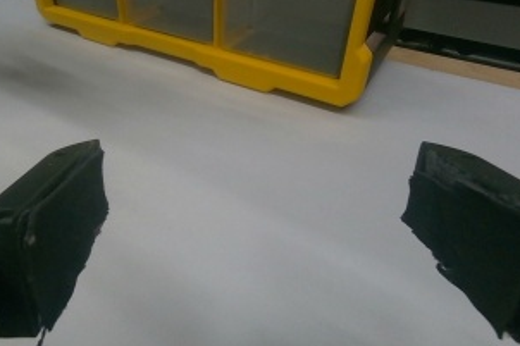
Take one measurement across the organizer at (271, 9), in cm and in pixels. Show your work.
True span ≈ 38.7 cm
Edges: (47, 19), (398, 19)
Apparent span = 398 − 47 = 351 px
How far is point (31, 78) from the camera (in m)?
0.352
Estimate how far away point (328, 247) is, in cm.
19.8
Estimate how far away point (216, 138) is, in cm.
27.6
